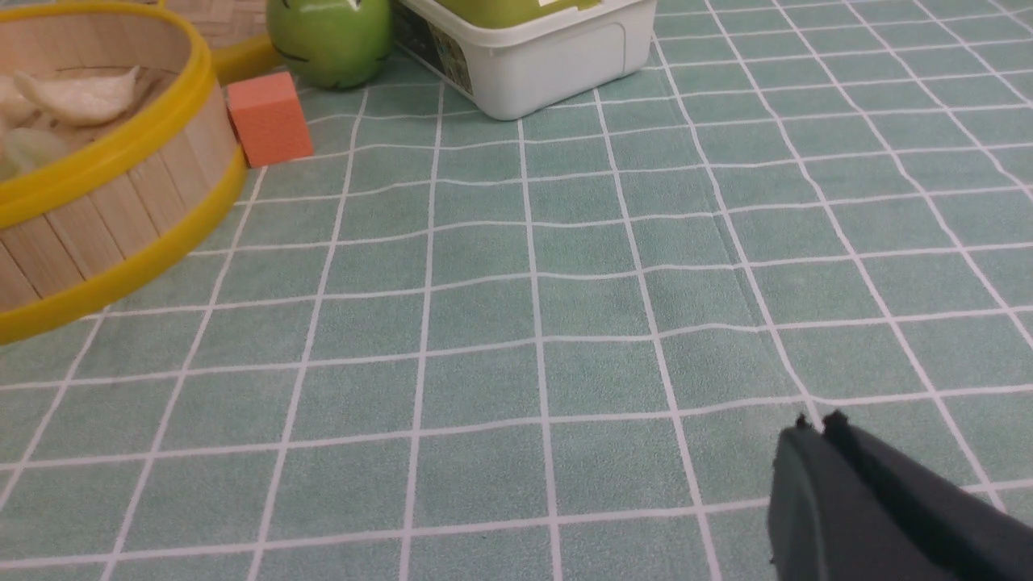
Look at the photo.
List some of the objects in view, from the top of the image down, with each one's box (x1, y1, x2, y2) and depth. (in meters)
white plastic container: [394, 0, 657, 120]; 0.403 m
green round fruit: [266, 0, 391, 90]; 0.430 m
round wooden steamer basket: [0, 2, 247, 345]; 0.310 m
white dumpling: [14, 66, 139, 127]; 0.386 m
orange wooden block: [228, 72, 314, 167]; 0.391 m
white dumpling: [0, 76, 37, 127]; 0.395 m
white dumpling: [2, 127, 70, 174]; 0.338 m

